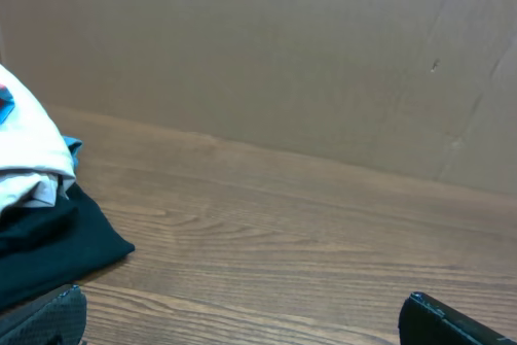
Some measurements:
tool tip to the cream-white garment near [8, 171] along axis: 156 mm
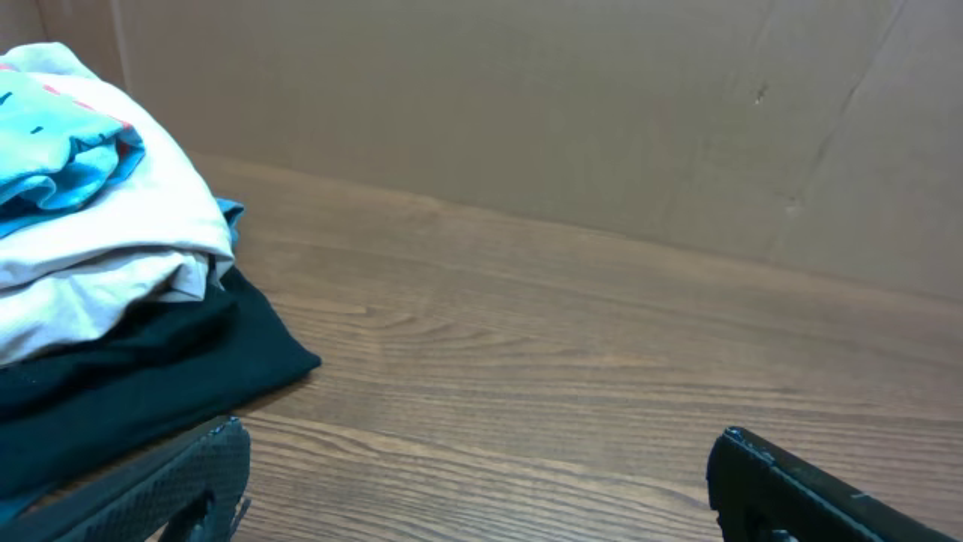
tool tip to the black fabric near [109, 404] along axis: 117 mm
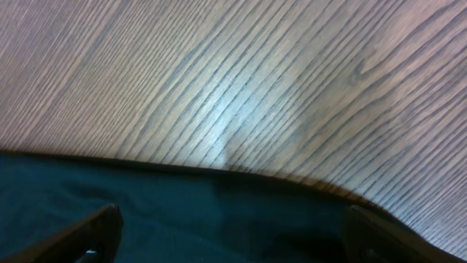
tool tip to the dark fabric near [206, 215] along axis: 97 mm
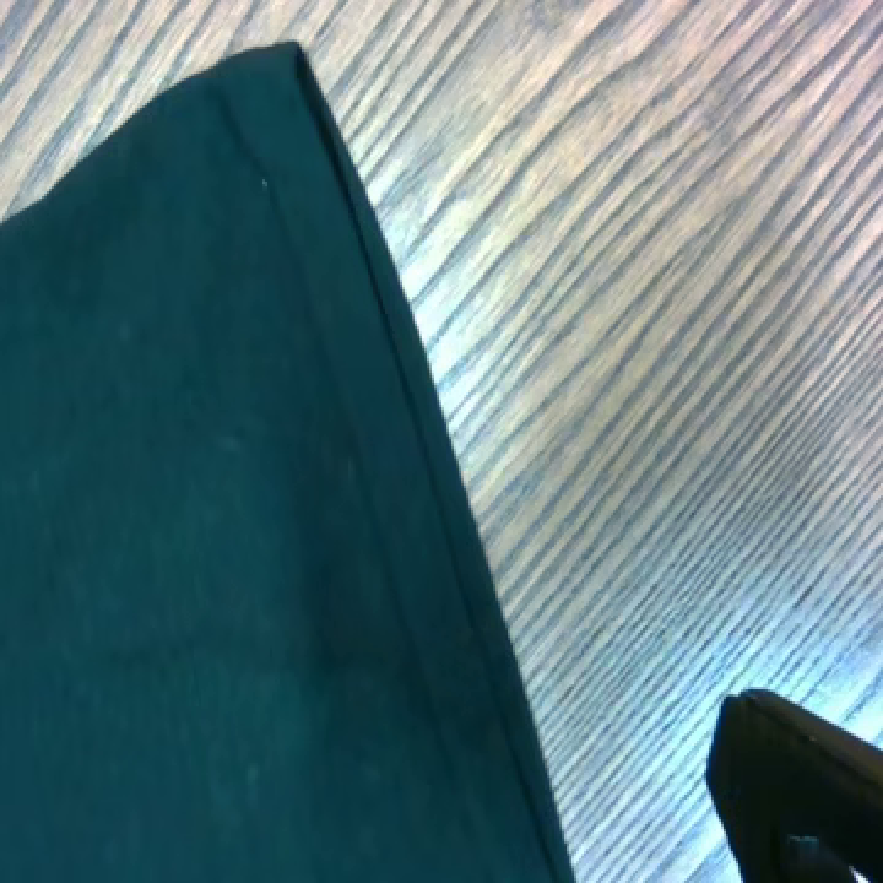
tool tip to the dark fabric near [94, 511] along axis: 121 mm
